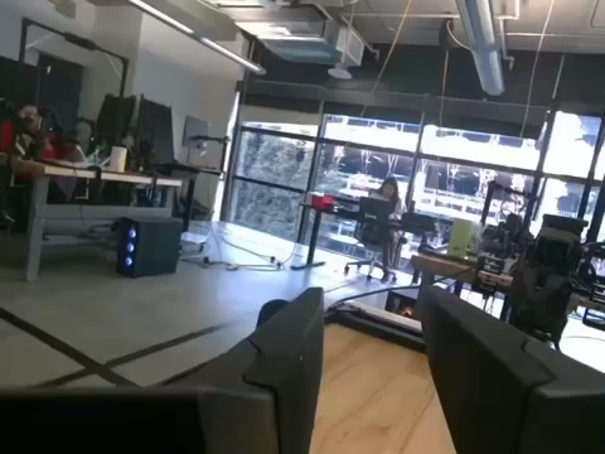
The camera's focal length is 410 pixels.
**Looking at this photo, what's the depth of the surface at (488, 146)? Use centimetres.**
Close to 410.0 centimetres.

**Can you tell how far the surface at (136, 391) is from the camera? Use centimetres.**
Its depth is about 3.6 centimetres.

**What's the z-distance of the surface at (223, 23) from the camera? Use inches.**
About 193.5 inches from the camera.

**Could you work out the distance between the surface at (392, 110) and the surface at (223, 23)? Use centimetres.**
It comes to 224.2 centimetres.

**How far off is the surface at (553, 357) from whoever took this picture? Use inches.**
2.5 inches.

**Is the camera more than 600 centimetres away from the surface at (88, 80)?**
no

